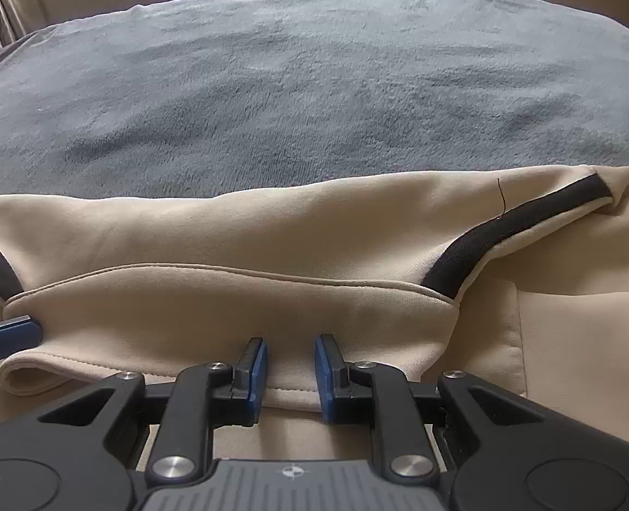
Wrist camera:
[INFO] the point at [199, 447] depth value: 6.2 centimetres
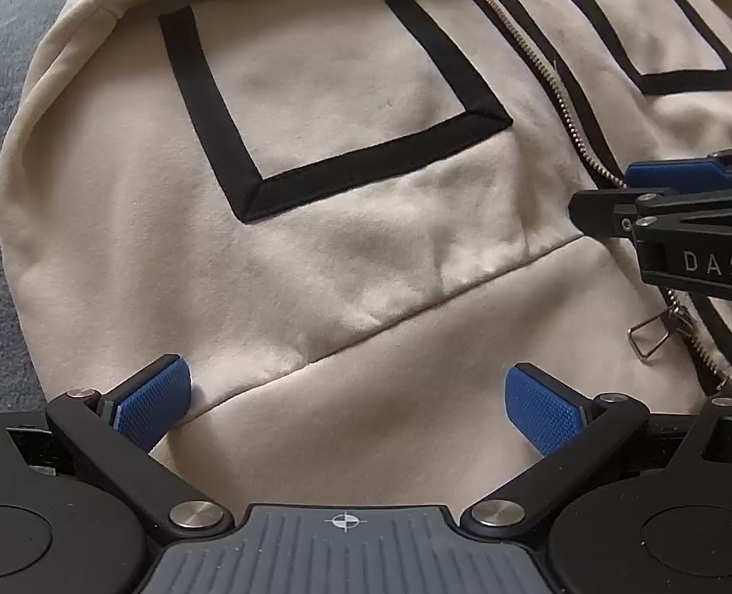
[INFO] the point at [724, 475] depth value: 6.2 centimetres
